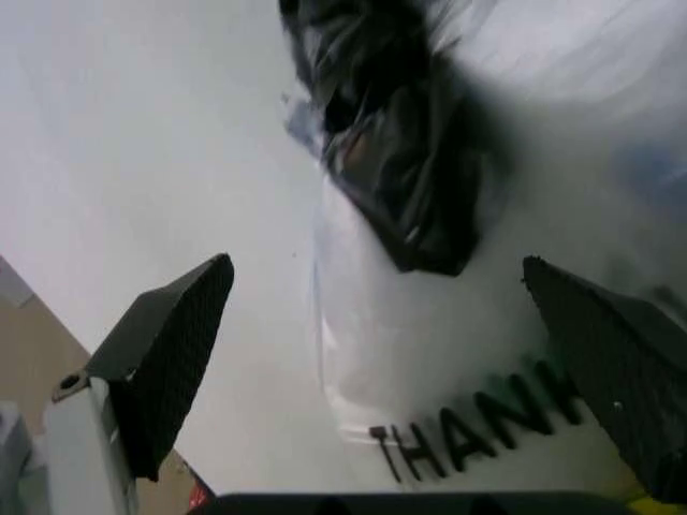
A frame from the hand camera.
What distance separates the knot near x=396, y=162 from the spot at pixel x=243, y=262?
18.6 cm

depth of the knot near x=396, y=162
13.4 cm

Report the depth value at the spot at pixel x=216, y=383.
43.7 cm

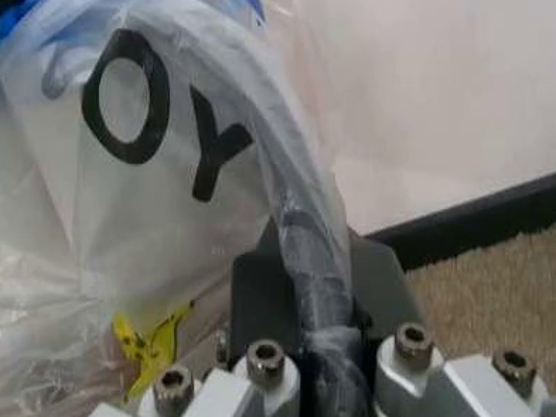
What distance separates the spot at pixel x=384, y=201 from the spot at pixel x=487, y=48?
13.8 cm

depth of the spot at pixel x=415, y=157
44.2 cm

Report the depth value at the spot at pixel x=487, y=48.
38.9 cm

